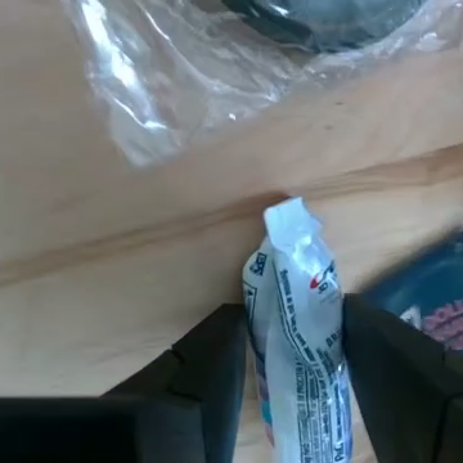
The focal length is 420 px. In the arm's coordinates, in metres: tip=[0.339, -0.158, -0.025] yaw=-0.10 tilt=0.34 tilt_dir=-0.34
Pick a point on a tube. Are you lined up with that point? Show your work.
Tube: at (299, 347)
Spot straight below the gripper: (287, 308)
Error right in the picture ≈ -0.003 m
Error up in the picture ≈ -0.002 m
Picture right, in the arm's axes = (cos(yaw), sin(yaw)) = (cos(-0.10), sin(-0.10)) = (0.995, -0.100)
Picture up, in the arm's axes = (-sin(yaw), cos(yaw)) = (0.100, 0.995)
Move = error right × picture right + error up × picture up = -0.003 × (0.995, -0.100) + (-0.002) × (0.100, 0.995) = (-0.003, -0.002) m
Goal = tip + move = (0.339, -0.158) + (-0.003, -0.002) = (0.336, -0.160) m
Length of the move = √((-0.003)² + (-0.002)²) = 0.004 m
Lined up (within 0.02 m)? 0.004 < 0.02, so yes
